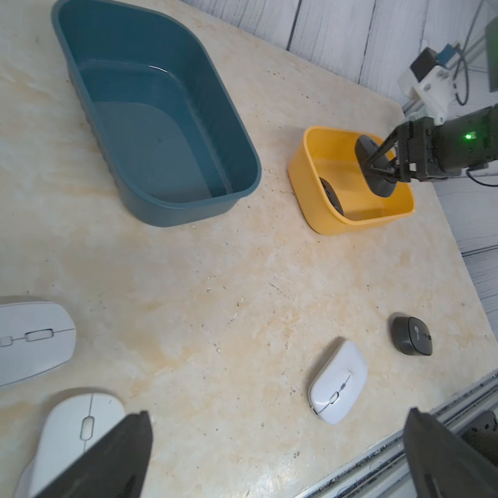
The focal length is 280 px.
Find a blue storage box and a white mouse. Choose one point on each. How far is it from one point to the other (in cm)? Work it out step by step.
Blue storage box: at (167, 127), depth ≈ 36.1 cm
White mouse: at (339, 382), depth ≈ 34.4 cm
Offset in the image plane ≈ 37.4 cm
Depth offset = 36.1 - 34.4 = 1.7 cm
Distance = √(offset in the image plane² + depth offset²) = √(37.4² + 1.7²) = 37.4 cm
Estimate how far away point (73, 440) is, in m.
0.203
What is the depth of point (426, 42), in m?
0.714
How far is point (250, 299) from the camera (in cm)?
34.3
